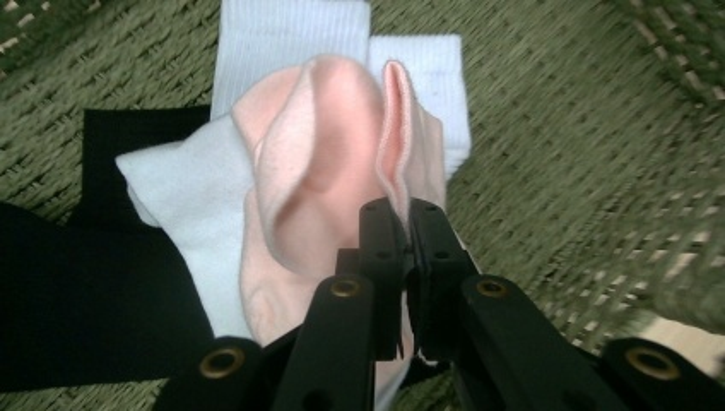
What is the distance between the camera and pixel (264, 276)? 12.5 centimeters
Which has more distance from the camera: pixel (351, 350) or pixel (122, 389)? pixel (122, 389)
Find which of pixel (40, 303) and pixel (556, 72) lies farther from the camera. pixel (556, 72)
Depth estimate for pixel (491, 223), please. 19.5 centimeters
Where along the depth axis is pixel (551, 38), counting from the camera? 20.6 centimeters
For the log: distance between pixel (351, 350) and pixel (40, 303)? 16.0 centimeters
